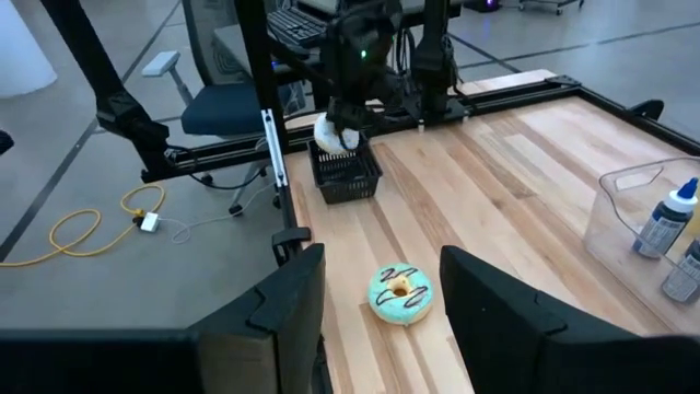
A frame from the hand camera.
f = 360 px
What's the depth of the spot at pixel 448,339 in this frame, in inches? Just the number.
16.4
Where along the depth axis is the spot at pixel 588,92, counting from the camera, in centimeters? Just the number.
85.0
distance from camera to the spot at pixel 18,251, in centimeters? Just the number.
194.9
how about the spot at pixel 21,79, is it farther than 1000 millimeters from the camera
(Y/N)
Y
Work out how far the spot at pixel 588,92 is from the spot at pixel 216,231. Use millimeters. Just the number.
1777
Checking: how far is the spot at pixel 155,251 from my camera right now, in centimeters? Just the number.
187.1
